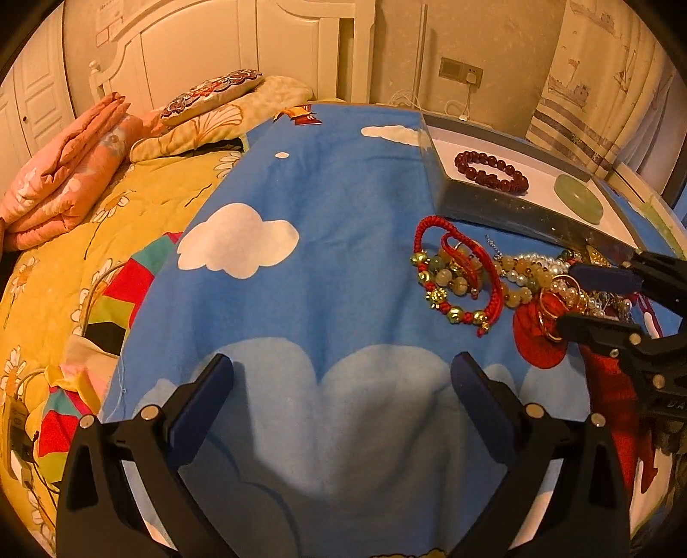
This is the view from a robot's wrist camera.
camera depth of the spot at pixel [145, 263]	11.3 inches.
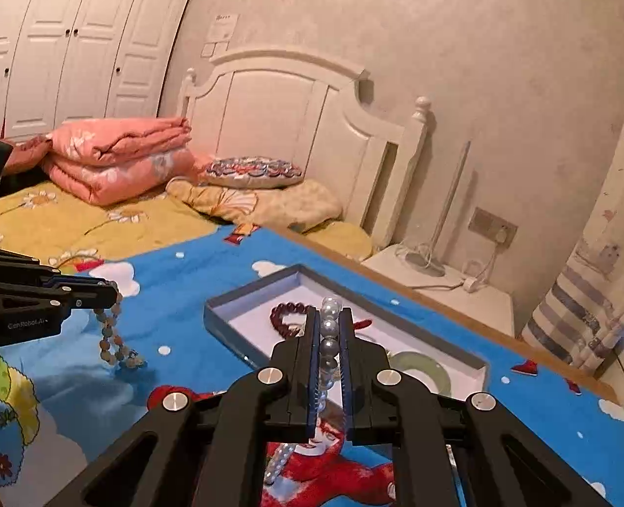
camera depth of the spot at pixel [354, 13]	40.0 inches.
